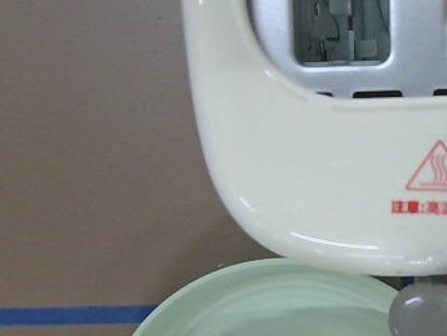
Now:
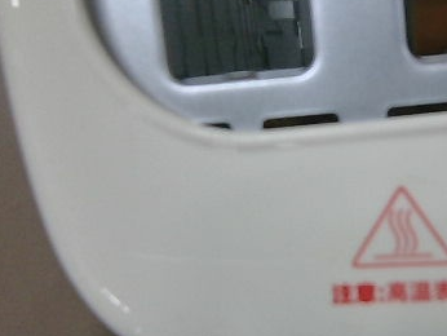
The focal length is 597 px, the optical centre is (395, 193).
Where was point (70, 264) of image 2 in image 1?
[220, 178]
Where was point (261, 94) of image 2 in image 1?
[353, 76]
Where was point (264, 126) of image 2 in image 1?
[353, 96]
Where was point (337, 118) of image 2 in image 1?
[401, 94]
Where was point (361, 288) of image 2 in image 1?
[410, 204]
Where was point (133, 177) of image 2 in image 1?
[269, 123]
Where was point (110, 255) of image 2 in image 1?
[248, 173]
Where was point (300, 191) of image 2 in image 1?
[375, 139]
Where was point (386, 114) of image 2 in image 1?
[433, 93]
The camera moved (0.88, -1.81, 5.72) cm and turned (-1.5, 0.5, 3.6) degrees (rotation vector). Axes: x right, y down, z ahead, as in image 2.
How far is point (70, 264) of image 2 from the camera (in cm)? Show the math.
Same point in image 1: (220, 178)
Lens distortion: small
Corrected for the turn = (220, 178) rotated by (1.5, -0.5, -3.6) degrees = (213, 174)
Disparity in x = 213 - 70 = 143 px
Pixels from centre = 213 - 395 = -182 px
Depth = (focal length · move right - pixels from centre · move ahead) / disparity = (597 · 0.88 - (-182) · 5.72) / 143 = (525.36 - (-1041.04)) / 143 = 1566.4 / 143 = 11.0 cm
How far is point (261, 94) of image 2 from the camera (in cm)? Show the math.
Same point in image 1: (353, 76)
Lens distortion: small
Corrected for the turn = (353, 76) rotated by (1.5, -0.5, -3.6) degrees = (340, 63)
Disparity in x = 340 - 261 = 79 px
Pixels from centre = 340 - 395 = -55 px
Depth = (focal length · move right - pixels from centre · move ahead) / disparity = (597 · 0.88 - (-55) · 5.72) / 79 = (525.36 - (-314.6)) / 79 = 839.96 / 79 = 10.6 cm
